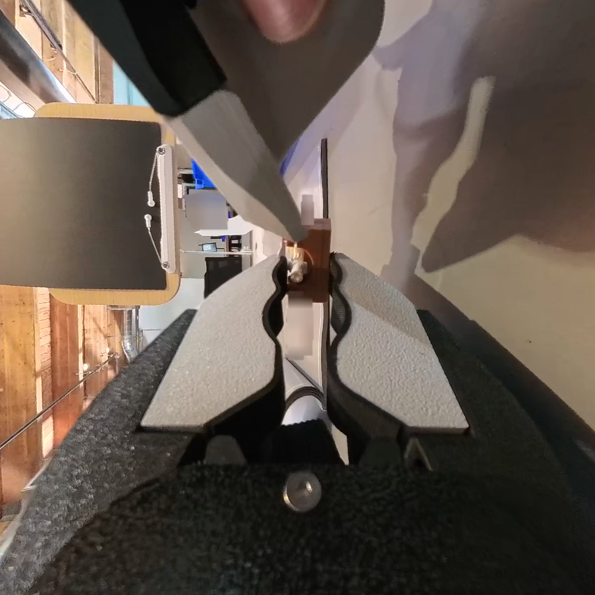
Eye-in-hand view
For this photo, is pixel (34, 67) or pixel (447, 377) closer to the camera?
a: pixel (447, 377)
b: pixel (34, 67)
-> a
Please verify whether the lens is less than 2 centimeters from pixel (531, 545).
a: Yes
b: No
-> b
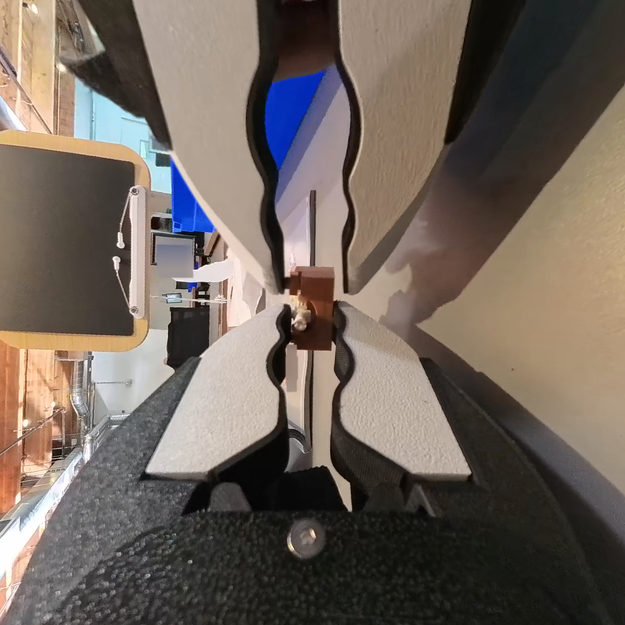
For this photo, is pixel (5, 562) or pixel (307, 169) closer to the camera?
a: pixel (307, 169)
b: pixel (5, 562)
-> a
Please verify whether the lens is less than 170 centimeters from pixel (8, 443).
a: Yes
b: No
-> b
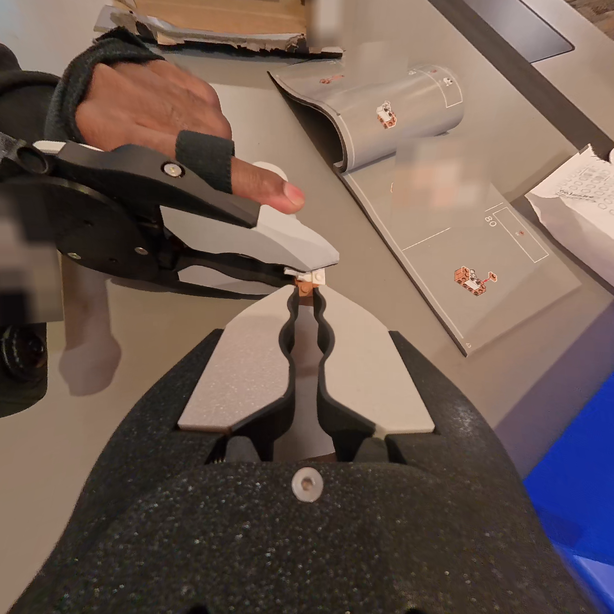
For this photo, is pixel (413, 355) or pixel (522, 55) closer to the camera?
a: pixel (413, 355)
b: pixel (522, 55)
-> a
Please verify whether the lens is less than 30 centimeters from pixel (555, 519).
a: No
b: Yes
-> b
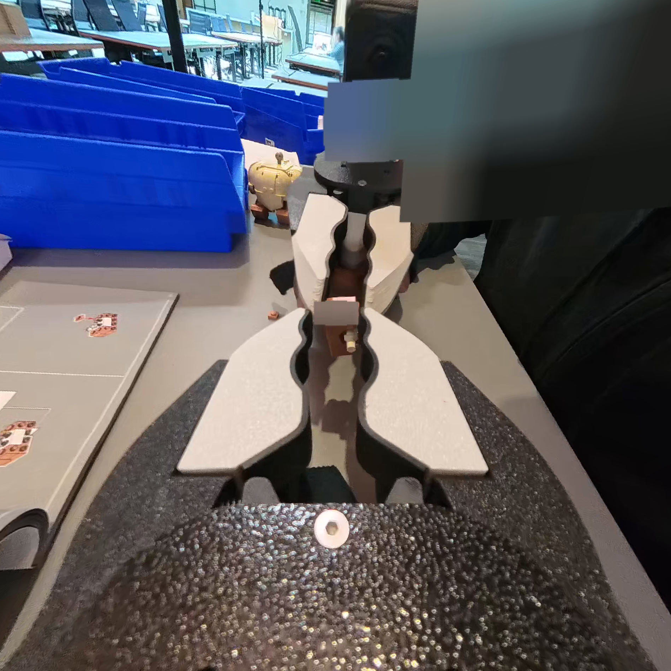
For this photo, is pixel (282, 430) or pixel (151, 276) closer to the camera?
a: pixel (151, 276)
b: pixel (282, 430)
-> b
Please verify whether the lens is less than 100 centimeters from pixel (276, 76).
a: No
b: Yes
-> a
